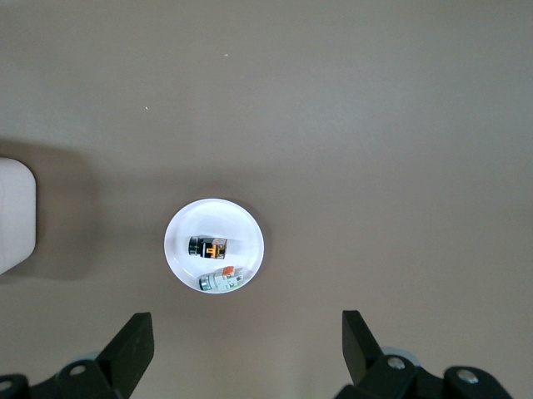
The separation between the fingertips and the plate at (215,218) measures 0.44 m.
